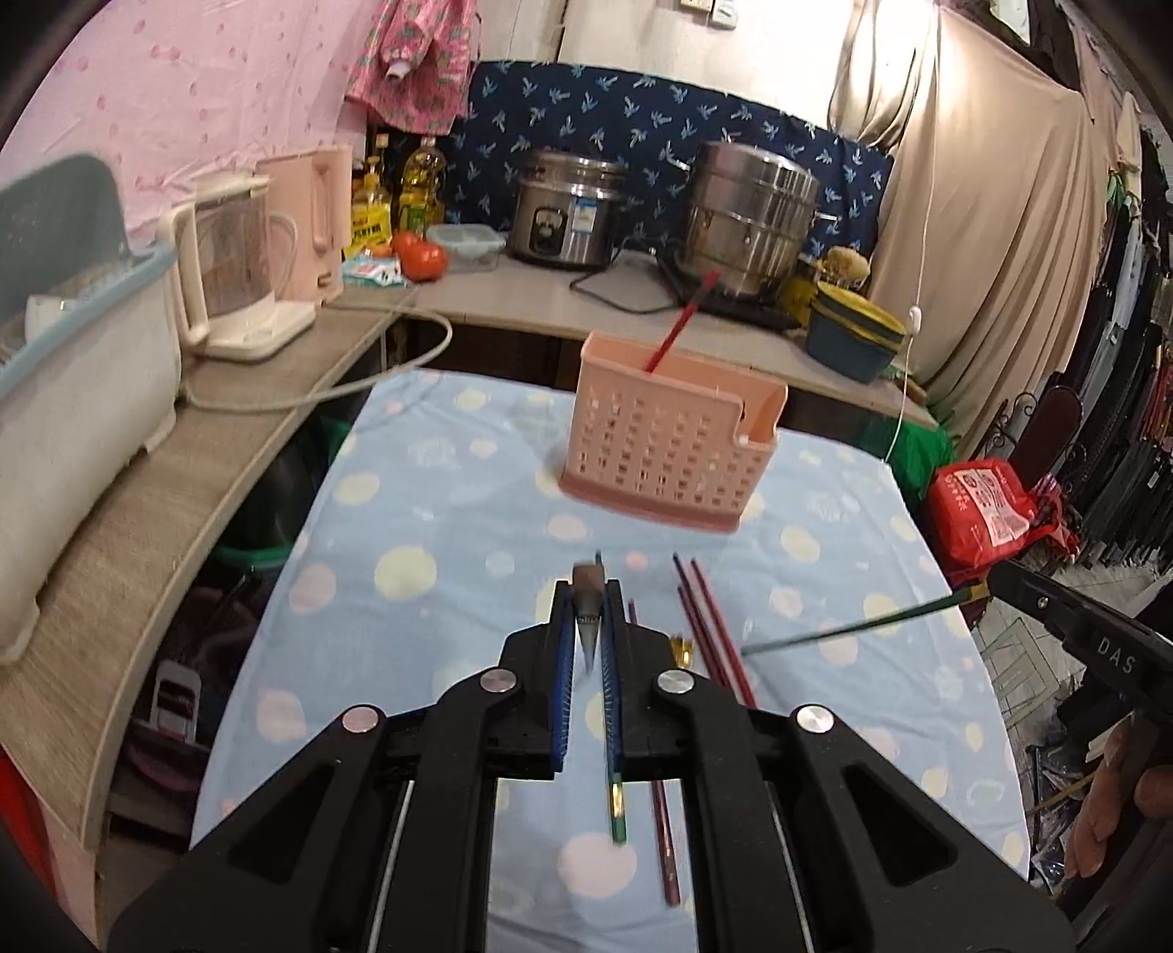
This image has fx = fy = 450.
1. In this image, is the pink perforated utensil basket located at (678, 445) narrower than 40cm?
Yes
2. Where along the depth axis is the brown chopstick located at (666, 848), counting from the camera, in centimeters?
20.8cm
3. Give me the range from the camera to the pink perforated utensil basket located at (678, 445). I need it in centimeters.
38.6cm
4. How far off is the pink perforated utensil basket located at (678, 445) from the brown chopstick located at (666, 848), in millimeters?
317mm
